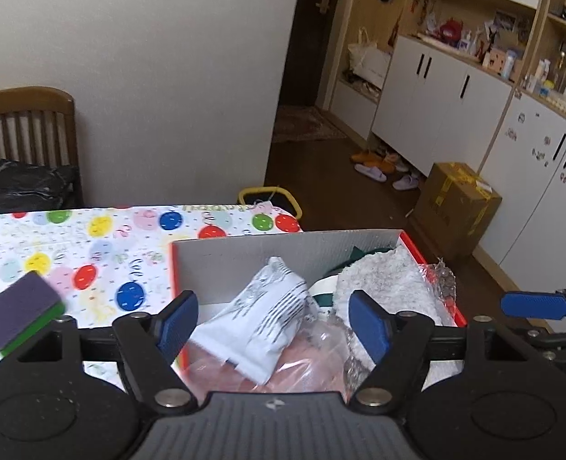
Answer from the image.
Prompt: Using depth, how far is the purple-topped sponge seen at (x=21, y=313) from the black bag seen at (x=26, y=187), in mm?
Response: Around 744mm, point to point.

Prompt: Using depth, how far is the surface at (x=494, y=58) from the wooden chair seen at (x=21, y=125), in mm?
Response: Around 2333mm, point to point.

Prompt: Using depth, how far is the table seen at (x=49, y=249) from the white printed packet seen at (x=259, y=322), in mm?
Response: Around 347mm, point to point.

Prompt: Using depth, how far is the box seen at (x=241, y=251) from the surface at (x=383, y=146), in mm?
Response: Around 2403mm, point to point.

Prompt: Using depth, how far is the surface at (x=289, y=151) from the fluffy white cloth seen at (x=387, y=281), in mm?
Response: Around 2133mm, point to point.

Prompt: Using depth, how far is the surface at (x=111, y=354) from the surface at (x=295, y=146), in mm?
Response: Around 2453mm, point to point.

